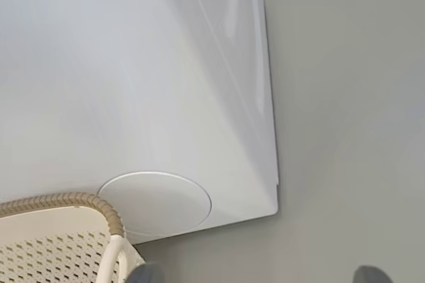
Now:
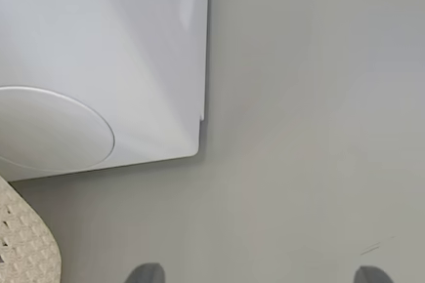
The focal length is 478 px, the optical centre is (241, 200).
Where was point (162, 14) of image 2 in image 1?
[246, 107]
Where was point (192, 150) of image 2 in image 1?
[273, 210]
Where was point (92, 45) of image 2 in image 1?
[201, 137]
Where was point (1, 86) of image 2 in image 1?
[129, 172]
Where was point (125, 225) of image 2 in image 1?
[221, 276]
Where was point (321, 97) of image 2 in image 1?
[375, 158]
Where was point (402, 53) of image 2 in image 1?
out of view
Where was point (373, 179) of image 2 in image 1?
out of view
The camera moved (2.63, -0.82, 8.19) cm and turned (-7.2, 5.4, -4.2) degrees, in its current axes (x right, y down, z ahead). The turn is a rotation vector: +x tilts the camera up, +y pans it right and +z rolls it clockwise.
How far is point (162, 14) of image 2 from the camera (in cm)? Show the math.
In image 1: (246, 107)
Lens distortion: small
With the camera's turn undone = (246, 107) rotated by (7.2, -5.4, 4.2) degrees = (210, 41)
Parallax in x = 210 - 162 = 48 px
Pixels from centre = 210 - 241 = -31 px
Depth = (focal length · move right - pixels from centre · move ahead) / parallax = (478 · 2.63 - (-31) · 8.19) / 48 = (1257.14 - (-253.89)) / 48 = 1511.03 / 48 = 31.5 cm
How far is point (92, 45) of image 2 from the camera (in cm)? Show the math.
In image 1: (201, 137)
Lens distortion: small
With the camera's turn undone = (201, 137) rotated by (7.2, -5.4, 4.2) degrees = (161, 69)
Parallax in x = 161 - 92 = 69 px
Pixels from centre = 161 - 241 = -80 px
Depth = (focal length · move right - pixels from centre · move ahead) / parallax = (478 · 2.63 - (-80) · 8.19) / 69 = (1257.14 - (-655.2)) / 69 = 1912.34 / 69 = 27.7 cm
